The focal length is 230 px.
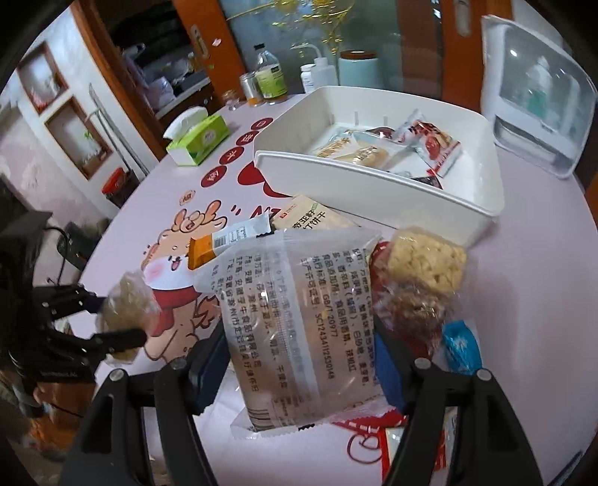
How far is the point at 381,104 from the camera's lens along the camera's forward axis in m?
0.33

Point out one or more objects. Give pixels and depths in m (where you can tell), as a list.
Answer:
- yellow puffed cake [426,261]: 0.205 m
- blue wrapper [461,343]: 0.160 m
- white appliance [538,100]
- clear printed snack packet [295,329]

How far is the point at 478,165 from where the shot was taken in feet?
0.82

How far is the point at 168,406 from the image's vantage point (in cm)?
5.1

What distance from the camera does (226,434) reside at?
7.22 inches

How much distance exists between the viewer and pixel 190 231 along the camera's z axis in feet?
1.14

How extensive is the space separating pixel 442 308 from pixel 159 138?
1486 mm

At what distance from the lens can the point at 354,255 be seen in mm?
114

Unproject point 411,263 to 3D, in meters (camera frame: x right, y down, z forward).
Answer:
(0.111, 0.006, 0.209)

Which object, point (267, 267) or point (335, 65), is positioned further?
point (335, 65)

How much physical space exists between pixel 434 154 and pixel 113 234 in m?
0.70

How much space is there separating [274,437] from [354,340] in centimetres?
16.5

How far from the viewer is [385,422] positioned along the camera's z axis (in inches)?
6.38

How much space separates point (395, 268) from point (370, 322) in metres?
0.13

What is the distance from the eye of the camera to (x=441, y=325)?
0.597 ft

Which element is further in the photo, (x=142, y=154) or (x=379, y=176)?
(x=142, y=154)

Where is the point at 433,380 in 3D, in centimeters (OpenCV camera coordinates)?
(4.8, 4.4, 6.3)

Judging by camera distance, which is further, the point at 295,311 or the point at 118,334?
the point at 118,334
